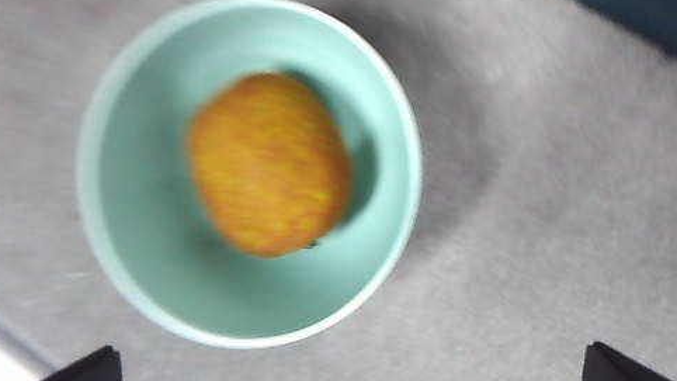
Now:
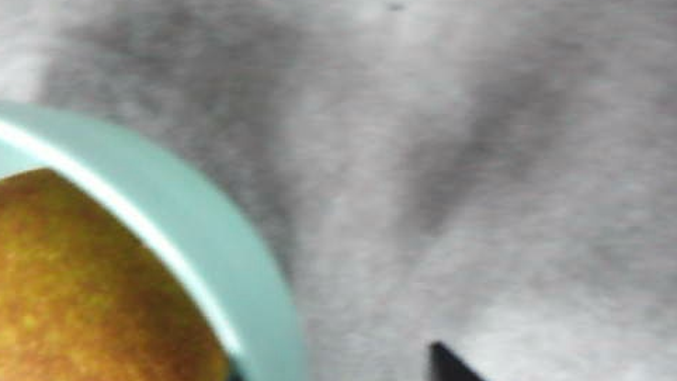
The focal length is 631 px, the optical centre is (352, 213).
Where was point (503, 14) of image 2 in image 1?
[510, 26]
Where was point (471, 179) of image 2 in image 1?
[489, 107]
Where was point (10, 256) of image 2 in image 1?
[263, 100]
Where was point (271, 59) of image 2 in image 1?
[389, 41]
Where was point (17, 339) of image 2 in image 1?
[263, 140]
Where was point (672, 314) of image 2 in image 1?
[589, 180]
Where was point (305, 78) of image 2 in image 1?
[406, 51]
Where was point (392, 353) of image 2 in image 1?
[436, 210]
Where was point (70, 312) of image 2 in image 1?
[293, 130]
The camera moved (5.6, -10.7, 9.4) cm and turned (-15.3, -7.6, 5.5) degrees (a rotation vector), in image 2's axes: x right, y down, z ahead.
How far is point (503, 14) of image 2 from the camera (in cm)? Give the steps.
In image 1: (510, 26)
Lens distortion: small
With the camera's turn undone = (510, 26) rotated by (15.3, 7.6, -5.5) degrees = (600, -215)
Disparity in y = -215 - 14 = -229 px
Pixels from centre = -215 - 213 = -428 px
Depth = (focal length * move down - pixels from centre * move ahead) / disparity = (631 * (-10.7) - (-428) * 9.4) / (-229) = (-6751.7 - (-4023.2)) / (-229) = -2728.5 / (-229) = 11.9 cm
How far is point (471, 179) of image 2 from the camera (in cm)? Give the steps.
In image 1: (489, 107)
Lens distortion: small
With the camera's turn undone = (489, 107) rotated by (15.3, 7.6, -5.5) degrees = (576, -107)
Disparity in y = -107 - 179 = -286 px
Pixels from centre = -107 - 213 = -320 px
Depth = (focal length * move down - pixels from centre * move ahead) / disparity = (631 * (-10.7) - (-320) * 9.4) / (-286) = (-6751.7 - (-3008)) / (-286) = -3743.7 / (-286) = 13.1 cm
